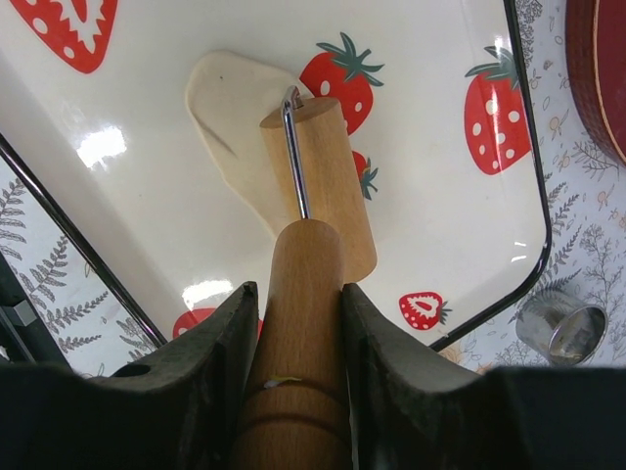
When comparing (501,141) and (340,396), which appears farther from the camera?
(501,141)

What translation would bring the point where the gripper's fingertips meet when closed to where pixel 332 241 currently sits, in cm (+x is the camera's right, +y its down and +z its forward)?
(1.3, -1.8, 1.2)

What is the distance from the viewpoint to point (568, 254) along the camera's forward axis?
1.155 ft

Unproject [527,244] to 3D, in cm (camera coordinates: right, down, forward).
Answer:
(16.3, 0.7, 32.6)

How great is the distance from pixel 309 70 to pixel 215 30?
51mm

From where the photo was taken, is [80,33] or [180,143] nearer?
[80,33]

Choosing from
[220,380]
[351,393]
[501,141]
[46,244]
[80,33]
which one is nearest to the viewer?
[220,380]

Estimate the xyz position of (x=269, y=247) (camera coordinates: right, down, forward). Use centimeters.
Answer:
(-2.6, 0.7, 25.1)

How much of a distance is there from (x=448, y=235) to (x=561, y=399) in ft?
0.898

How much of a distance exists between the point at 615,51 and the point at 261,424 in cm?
33.5

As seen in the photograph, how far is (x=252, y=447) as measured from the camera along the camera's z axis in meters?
0.088

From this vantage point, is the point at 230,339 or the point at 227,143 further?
the point at 227,143

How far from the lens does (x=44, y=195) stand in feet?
0.658

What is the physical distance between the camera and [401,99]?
24.7cm

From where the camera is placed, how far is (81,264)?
0.719 feet

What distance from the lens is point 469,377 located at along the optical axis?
7.1 cm

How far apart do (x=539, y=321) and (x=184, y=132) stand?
307 millimetres

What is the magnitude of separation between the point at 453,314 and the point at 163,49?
26.5 centimetres

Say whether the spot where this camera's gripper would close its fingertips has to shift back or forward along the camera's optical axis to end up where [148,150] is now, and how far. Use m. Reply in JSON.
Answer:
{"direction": "forward", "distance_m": 0.060}

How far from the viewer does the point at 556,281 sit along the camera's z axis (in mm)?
358

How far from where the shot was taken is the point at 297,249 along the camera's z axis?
0.151 meters

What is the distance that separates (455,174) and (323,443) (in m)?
0.225

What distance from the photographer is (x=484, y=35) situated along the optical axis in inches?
9.88

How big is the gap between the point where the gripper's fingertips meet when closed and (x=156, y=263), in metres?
0.115

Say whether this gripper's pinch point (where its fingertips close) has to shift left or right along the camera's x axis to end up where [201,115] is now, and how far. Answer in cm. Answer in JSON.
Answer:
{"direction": "left", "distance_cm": 5.0}

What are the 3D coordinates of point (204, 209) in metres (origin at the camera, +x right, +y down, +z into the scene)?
(-0.059, -0.014, 0.229)

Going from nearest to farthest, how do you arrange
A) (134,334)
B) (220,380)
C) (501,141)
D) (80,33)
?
1. (220,380)
2. (80,33)
3. (134,334)
4. (501,141)
